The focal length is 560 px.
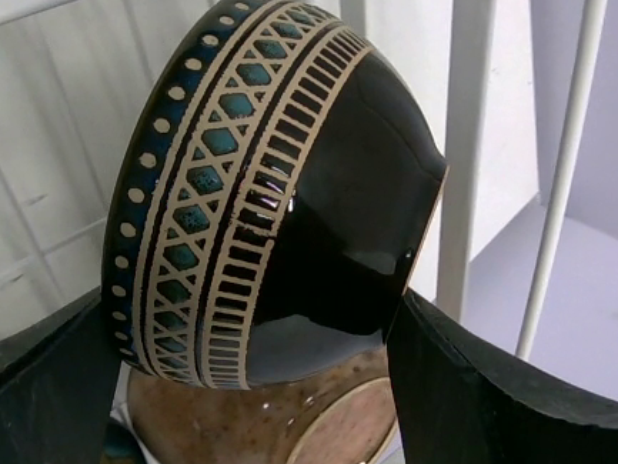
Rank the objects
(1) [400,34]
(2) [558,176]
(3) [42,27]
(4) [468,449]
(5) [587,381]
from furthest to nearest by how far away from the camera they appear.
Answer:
(5) [587,381], (1) [400,34], (3) [42,27], (2) [558,176], (4) [468,449]

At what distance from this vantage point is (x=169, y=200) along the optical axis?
0.108 metres

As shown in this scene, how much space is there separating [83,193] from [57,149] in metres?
0.022

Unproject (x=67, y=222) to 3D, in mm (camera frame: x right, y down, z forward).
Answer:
(-99, -4, 224)

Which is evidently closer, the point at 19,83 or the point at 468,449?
the point at 468,449

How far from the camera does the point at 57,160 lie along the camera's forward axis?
0.210 m

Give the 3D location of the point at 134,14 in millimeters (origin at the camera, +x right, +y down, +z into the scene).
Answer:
(-65, -81, 203)

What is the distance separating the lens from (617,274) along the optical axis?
464 mm

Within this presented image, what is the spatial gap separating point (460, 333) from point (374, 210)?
0.102ft

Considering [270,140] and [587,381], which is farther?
[587,381]

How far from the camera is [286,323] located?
12.0 centimetres

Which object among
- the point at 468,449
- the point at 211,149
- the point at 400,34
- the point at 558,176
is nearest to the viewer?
the point at 468,449

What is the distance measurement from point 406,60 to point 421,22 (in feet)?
0.070

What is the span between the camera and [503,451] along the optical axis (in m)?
0.066

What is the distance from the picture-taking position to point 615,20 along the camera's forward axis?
0.343m

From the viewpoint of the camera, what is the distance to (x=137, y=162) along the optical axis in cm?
10.9

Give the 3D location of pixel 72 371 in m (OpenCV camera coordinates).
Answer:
(-0.043, 0.025, 0.100)

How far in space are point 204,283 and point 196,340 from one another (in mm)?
15

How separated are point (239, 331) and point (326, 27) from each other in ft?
0.232

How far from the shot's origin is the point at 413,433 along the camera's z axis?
0.111 metres

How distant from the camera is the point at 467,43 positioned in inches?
6.80

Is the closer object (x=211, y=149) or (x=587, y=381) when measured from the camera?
(x=211, y=149)

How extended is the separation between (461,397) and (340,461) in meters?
0.165
